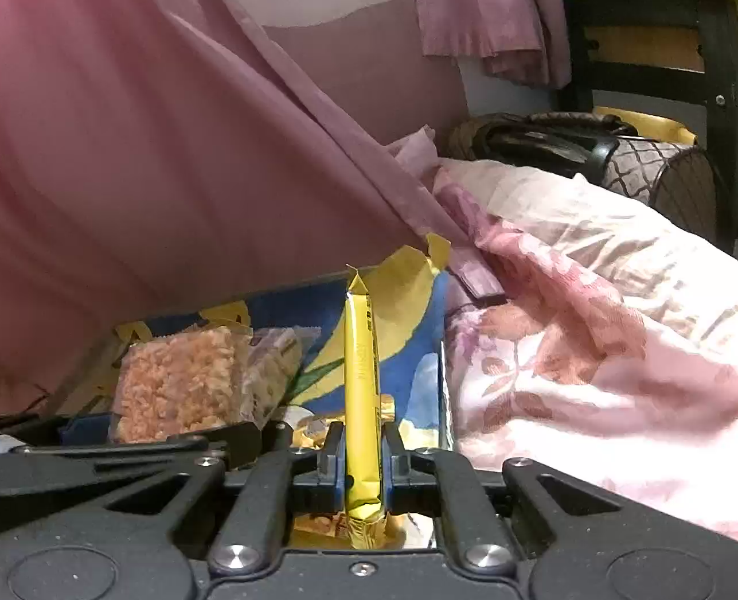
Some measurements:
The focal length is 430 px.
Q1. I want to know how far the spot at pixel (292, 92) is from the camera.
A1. 351 millimetres.

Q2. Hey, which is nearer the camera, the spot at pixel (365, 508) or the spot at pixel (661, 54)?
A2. The spot at pixel (365, 508).

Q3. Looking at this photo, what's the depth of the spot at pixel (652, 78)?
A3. 473 millimetres.

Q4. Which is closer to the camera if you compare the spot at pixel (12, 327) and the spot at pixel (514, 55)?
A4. The spot at pixel (12, 327).

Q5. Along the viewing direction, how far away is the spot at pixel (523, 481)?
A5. 78 millimetres.

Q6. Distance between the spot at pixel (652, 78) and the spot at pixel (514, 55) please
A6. 217 millimetres.

